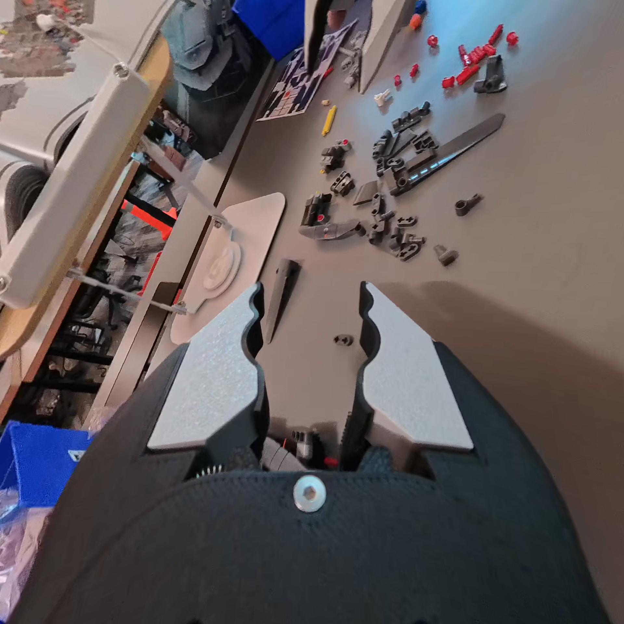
(1) Tell me the distance from the camera to the grey table located at <506, 337>. [cm]
Solution: 14.4 cm.
(2) How far is the printed sheet located at <297, 87> from where the picture was taken, in cm?
Solution: 42.5 cm.
(3) How far apart are the long dark pointed panel located at <282, 299> and the small dark grey connector located at <343, 339> in real space, point to point, in cm?
Solution: 8.6 cm.
(4) What is the distance between the camera and pixel <108, 412>, in cm?
Solution: 33.7 cm.
(5) The blue bin located at <33, 456> or the long dark pointed panel located at <282, 299>, which one's closer?
Solution: The long dark pointed panel.
